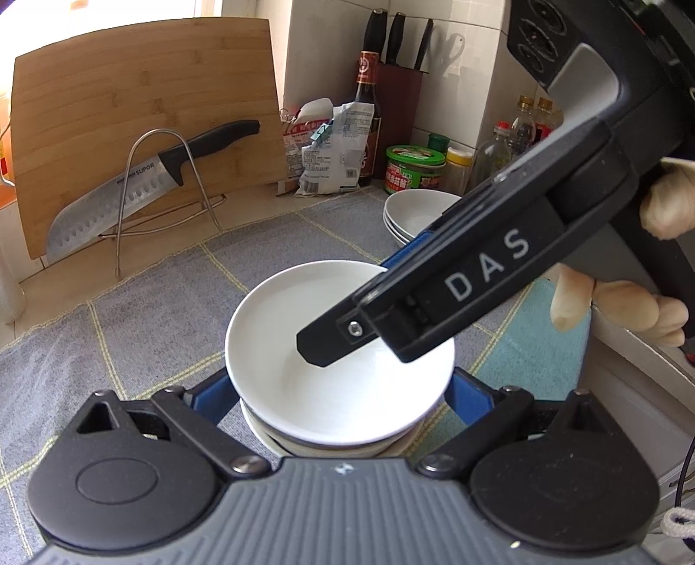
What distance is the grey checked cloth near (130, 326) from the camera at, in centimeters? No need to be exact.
25
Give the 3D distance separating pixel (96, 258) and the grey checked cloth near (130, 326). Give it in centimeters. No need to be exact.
15
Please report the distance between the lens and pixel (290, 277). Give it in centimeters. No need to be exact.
18
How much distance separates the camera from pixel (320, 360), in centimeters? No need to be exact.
12
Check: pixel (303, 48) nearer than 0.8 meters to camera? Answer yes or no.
Yes
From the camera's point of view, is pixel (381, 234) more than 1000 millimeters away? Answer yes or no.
No
